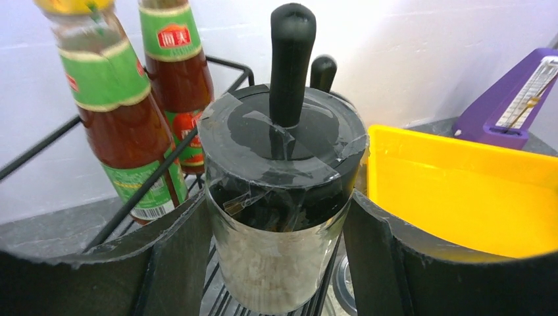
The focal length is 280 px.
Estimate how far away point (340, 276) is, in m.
0.270
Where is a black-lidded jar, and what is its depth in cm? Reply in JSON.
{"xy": [283, 197], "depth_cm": 8.7}
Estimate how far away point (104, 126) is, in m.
0.168
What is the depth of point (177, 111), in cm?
23.2
